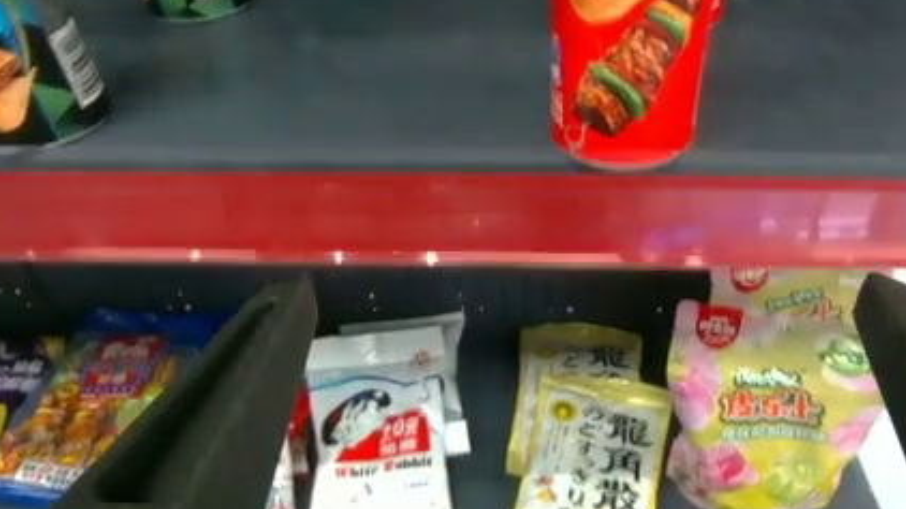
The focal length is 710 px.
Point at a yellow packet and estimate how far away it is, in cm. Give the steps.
Position in the image: (589, 484)
Endpoints: (530, 455), (658, 481)
Apparent size = sqrt((658 - 530)**2 + (481 - 455)**2) = 131 px
Actual size ~ 11.8 cm
Distance = focal length * actual size / apparent size = 710 * 11.8 / 131 = 64.0 cm
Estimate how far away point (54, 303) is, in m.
0.787
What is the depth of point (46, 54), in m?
0.304
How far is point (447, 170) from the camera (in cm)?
30.8
